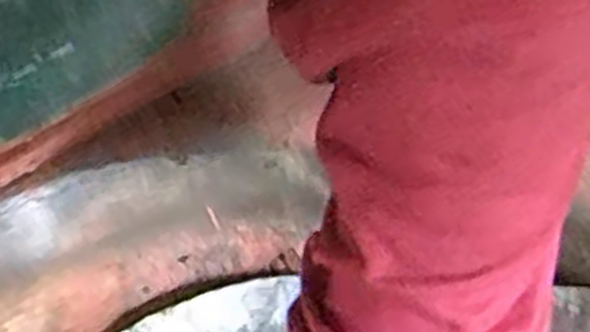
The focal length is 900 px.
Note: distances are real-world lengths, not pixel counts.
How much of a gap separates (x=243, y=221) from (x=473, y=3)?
1.136 feet

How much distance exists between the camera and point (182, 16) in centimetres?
45.2

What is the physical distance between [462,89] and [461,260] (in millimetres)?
62

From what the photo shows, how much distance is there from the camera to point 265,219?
1.873 ft

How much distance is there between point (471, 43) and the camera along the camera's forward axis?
25.2 cm

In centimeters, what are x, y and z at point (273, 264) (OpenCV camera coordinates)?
(-1.4, 6.4, 58.7)

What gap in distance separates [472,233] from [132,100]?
0.25m

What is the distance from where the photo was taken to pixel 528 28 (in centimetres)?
24.6

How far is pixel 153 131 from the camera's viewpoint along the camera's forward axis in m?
0.50

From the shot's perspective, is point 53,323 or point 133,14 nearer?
point 133,14

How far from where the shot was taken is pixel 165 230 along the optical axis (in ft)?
1.87

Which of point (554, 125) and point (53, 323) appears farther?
point (53, 323)

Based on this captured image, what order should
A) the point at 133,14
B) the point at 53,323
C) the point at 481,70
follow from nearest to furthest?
the point at 481,70, the point at 133,14, the point at 53,323

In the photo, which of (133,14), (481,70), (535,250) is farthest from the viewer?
(133,14)

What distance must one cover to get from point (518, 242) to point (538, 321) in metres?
0.06

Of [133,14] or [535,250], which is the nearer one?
[535,250]

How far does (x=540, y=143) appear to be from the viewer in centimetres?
27.4

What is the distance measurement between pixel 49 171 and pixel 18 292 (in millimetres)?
113

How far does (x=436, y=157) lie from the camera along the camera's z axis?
275 millimetres

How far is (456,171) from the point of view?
276 millimetres

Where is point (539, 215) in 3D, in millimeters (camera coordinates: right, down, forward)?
(79, 16, 289)

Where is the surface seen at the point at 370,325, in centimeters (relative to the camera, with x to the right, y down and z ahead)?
(2.6, 5.5, 31.2)

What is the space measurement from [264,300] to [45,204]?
0.15 m
